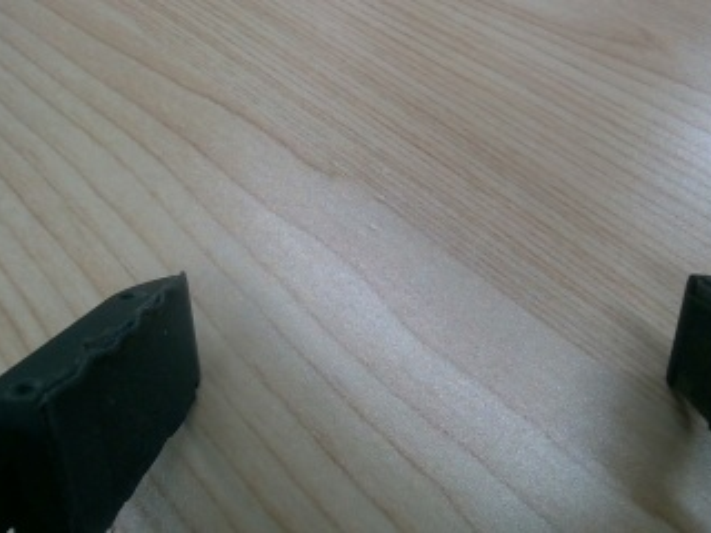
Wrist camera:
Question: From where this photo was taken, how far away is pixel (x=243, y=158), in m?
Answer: 0.122

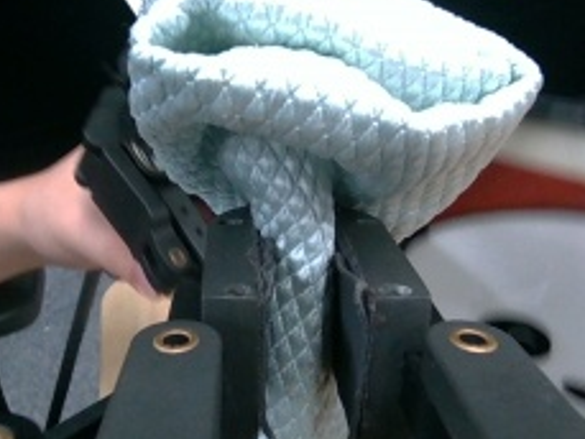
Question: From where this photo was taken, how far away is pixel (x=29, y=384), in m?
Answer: 1.177

